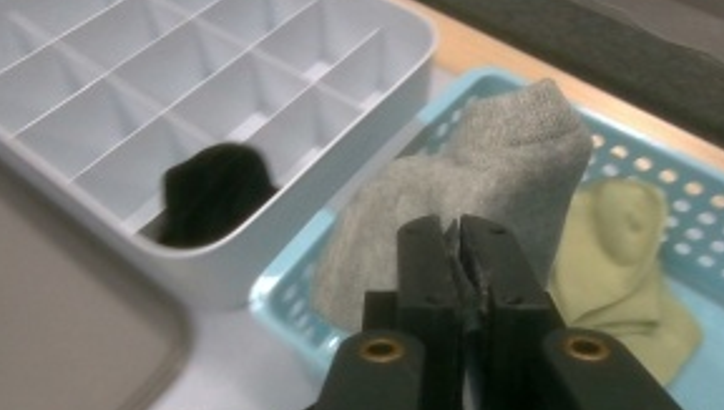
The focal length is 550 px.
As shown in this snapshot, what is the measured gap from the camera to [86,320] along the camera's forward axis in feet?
1.12

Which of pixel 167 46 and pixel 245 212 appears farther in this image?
pixel 167 46

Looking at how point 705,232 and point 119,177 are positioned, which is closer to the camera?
point 705,232

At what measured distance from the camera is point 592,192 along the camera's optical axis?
0.33 metres

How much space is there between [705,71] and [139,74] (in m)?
1.45

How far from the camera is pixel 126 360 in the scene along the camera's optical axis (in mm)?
326

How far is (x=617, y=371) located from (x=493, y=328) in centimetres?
1.7

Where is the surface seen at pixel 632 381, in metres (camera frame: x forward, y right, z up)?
(0.060, 0.031, -0.020)

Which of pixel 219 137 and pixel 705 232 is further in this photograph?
pixel 219 137

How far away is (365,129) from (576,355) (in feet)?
0.90

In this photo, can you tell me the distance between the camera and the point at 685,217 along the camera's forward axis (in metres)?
0.31

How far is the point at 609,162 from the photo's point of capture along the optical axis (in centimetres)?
31.8

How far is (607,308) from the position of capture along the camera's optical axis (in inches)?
12.09

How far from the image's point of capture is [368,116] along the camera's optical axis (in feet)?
1.08

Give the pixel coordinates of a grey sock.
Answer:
(496, 174)

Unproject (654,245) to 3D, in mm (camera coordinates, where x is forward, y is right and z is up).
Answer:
(297, 165, -23)

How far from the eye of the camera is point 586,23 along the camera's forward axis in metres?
1.50

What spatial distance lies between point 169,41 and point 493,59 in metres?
0.27
